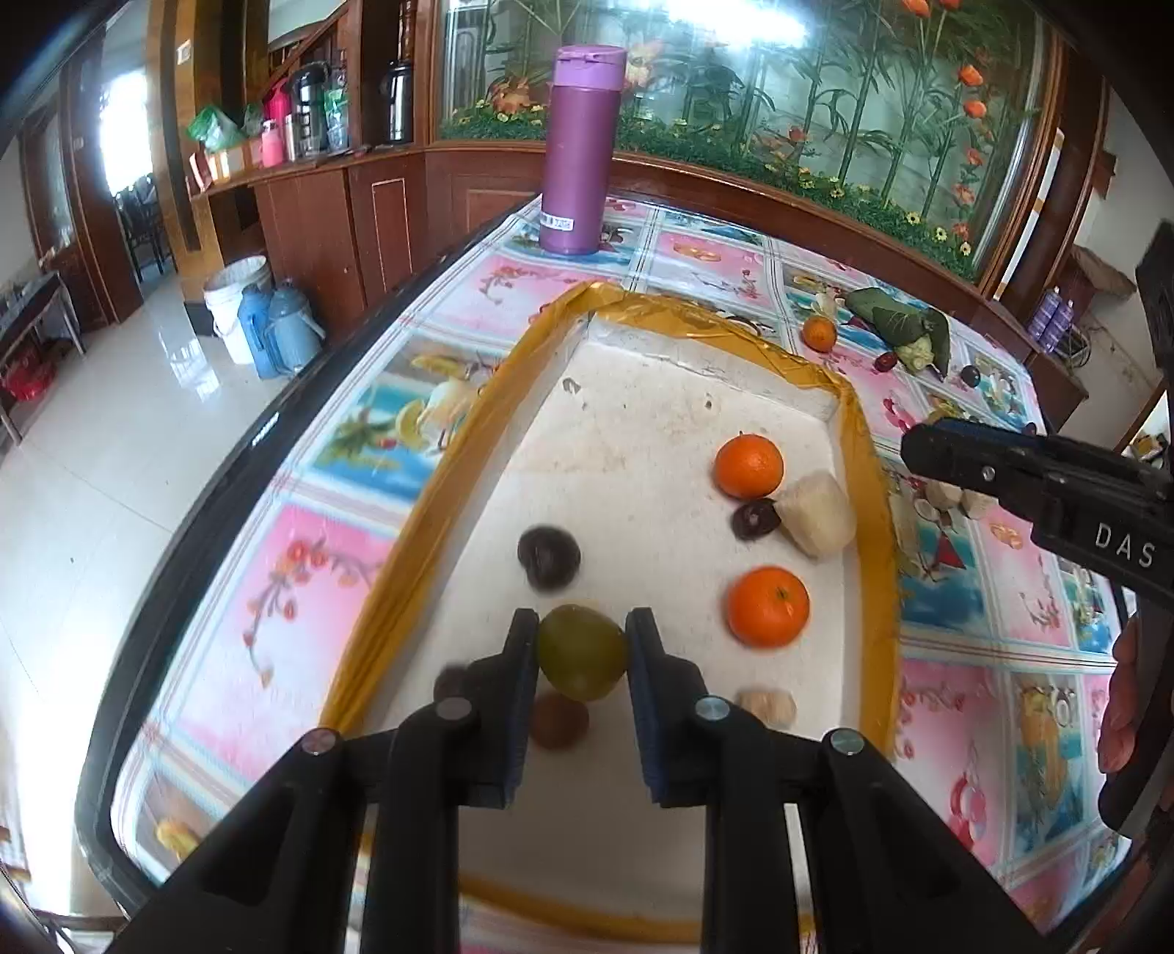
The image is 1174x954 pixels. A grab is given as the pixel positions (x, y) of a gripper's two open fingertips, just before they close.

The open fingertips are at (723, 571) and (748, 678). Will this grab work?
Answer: Yes

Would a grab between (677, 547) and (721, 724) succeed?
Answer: No

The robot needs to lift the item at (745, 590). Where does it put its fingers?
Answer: [[715, 569], [798, 668]]

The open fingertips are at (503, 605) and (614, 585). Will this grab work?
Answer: No

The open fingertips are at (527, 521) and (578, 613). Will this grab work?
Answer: Yes

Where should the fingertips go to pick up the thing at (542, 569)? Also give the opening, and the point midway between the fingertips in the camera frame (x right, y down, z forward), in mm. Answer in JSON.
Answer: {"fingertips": [[492, 559], [604, 570]], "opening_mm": 46, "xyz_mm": [-13, 24, 184]}

